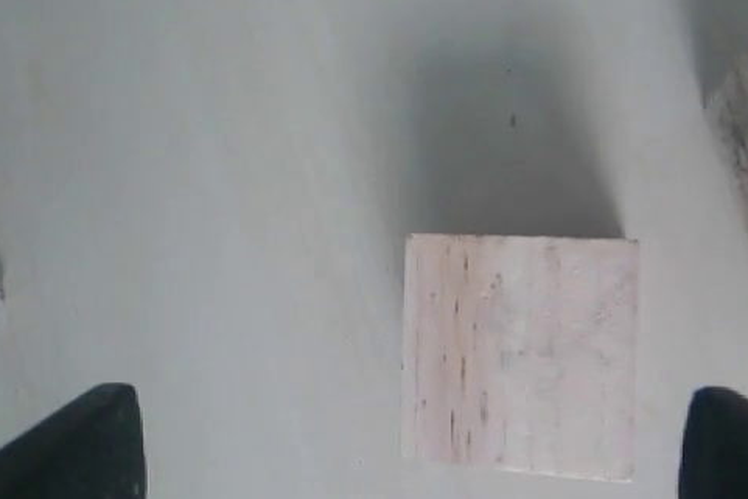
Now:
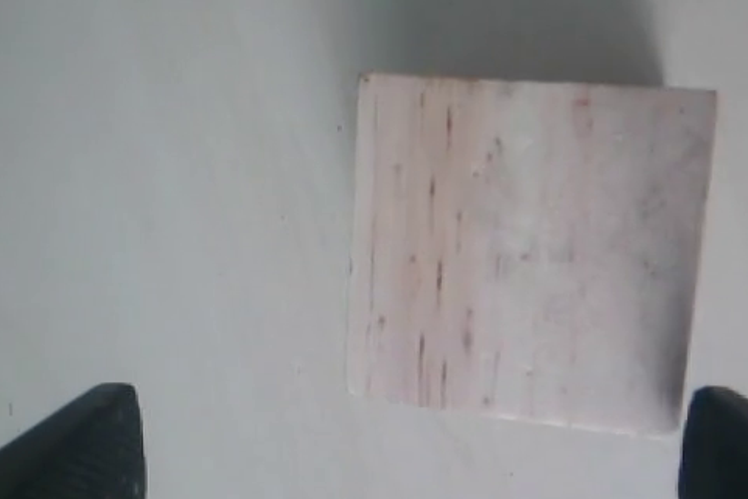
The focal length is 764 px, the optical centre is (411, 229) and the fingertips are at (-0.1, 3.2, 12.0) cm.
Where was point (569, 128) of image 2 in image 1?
[544, 265]
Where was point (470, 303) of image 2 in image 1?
[485, 387]
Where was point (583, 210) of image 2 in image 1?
[557, 320]
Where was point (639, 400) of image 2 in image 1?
[605, 453]
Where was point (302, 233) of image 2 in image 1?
[360, 351]
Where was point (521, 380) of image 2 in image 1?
[523, 442]
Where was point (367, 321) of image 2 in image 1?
[414, 402]
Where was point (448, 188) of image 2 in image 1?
[467, 308]
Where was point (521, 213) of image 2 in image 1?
[516, 323]
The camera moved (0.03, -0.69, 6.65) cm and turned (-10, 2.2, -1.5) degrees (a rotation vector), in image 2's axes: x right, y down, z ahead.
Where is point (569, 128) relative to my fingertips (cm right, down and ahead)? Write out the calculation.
Same point in image 1: (544, 265)
Lens distortion: small
Corrected for the turn = (544, 265) rotated by (10, -2.2, 1.5) degrees = (515, 134)
Shift in x = 515 - 569 = -54 px
Pixels from centre = 515 - 411 = 104 px
Depth = (focal length * move right - pixels from centre * move ahead) / shift = (764 * 0.03 - 104 * 6.65) / (-54) = (22.92 - 691.6) / (-54) = -668.68 / (-54) = 12.4 cm
Right of the camera = (x - centre x) * depth / focal length = (569 - 411) * 12.4 / 764 = 2.6 cm
Down from the camera = (y - centre y) * depth / focal length = (128 - 229) * 12.4 / 764 = -1.6 cm
From the fingertips = (right, down, depth) - fingertips = (2.6, -1.6, 12.4) - (-0.1, 3.2, 12.0) = (2.7, -4.8, 0.4) cm
Is that point where the fingertips would close? no
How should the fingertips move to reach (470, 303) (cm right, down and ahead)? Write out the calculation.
Same point in image 1: (485, 387)
Lens distortion: small
Corrected for the turn = (485, 387) rotated by (10, -2.2, 1.5) degrees = (452, 253)
Shift in y = 253 - 303 = -50 px
Pixels from centre = 253 - 229 = 24 px
Depth = (focal length * move down - pixels from centre * move ahead) / shift = (764 * (-0.69) - 24 * 6.65) / (-50) = (-527.16 - 159.6) / (-50) = -686.76 / (-50) = 13.7 cm
Right of the camera = (x - centre x) * depth / focal length = (470 - 411) * 13.7 / 764 = 1.1 cm
Down from the camera = (y - centre y) * depth / focal length = (303 - 229) * 13.7 / 764 = 1.3 cm
From the fingertips = (right, down, depth) - fingertips = (1.1, 1.3, 13.7) - (-0.1, 3.2, 12.0) = (1.2, -1.9, 1.7) cm
Is that point where the fingertips would close? no
